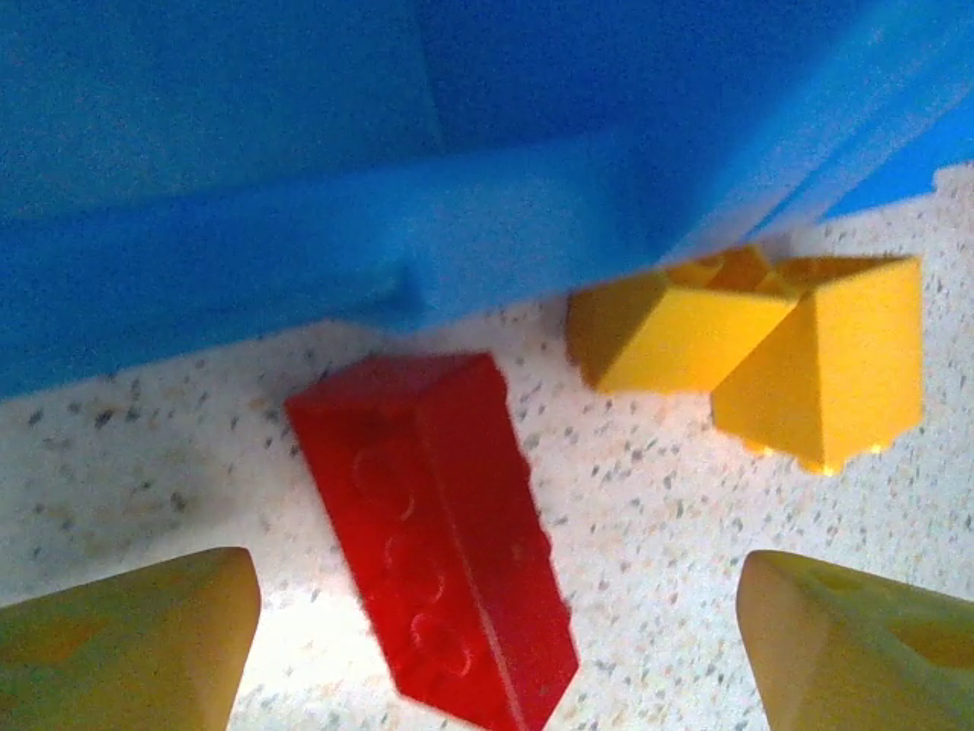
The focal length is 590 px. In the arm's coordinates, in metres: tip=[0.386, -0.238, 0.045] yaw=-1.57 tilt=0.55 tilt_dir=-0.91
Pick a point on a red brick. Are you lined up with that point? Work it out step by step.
Red brick: at (434, 533)
Spot straight below the gripper: (495, 582)
Gap right in the picture ≈ -0.009 m
Gap up in the picture ≈ 0.010 m
Picture right, in the arm's axes = (cos(yaw), sin(yaw)) = (cos(-1.57), sin(-1.57)) = (0.001, -1.000)
Picture up, in the arm's axes = (-sin(yaw), cos(yaw)) = (1.000, 0.001)
Move = gap right * picture right + gap up * picture up = -0.009 * (0.001, -1.000) + 0.010 * (1.000, 0.001) = (0.010, 0.009) m
New position = tip + move = (0.386, -0.238) + (0.010, 0.009) = (0.396, -0.229) m
Length of the move = sqrt(0.010^2 + 0.009^2) = 0.013 m
Lined up (within 0.02 m)? 0.013 < 0.02, so yes
